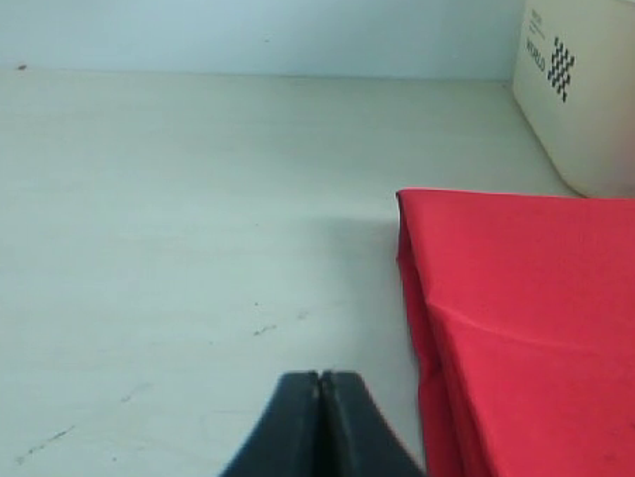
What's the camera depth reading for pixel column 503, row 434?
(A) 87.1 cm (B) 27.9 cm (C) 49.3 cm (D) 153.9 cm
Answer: (B) 27.9 cm
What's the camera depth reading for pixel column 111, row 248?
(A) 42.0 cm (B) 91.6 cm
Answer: (A) 42.0 cm
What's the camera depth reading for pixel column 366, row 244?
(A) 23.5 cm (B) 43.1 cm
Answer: (B) 43.1 cm
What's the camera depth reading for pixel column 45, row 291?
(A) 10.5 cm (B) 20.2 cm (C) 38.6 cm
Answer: (C) 38.6 cm
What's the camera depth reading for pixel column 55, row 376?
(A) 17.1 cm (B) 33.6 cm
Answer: (B) 33.6 cm
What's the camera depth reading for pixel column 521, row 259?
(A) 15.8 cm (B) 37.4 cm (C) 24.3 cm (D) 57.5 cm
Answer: (B) 37.4 cm
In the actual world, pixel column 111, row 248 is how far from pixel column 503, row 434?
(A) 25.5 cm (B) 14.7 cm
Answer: (A) 25.5 cm
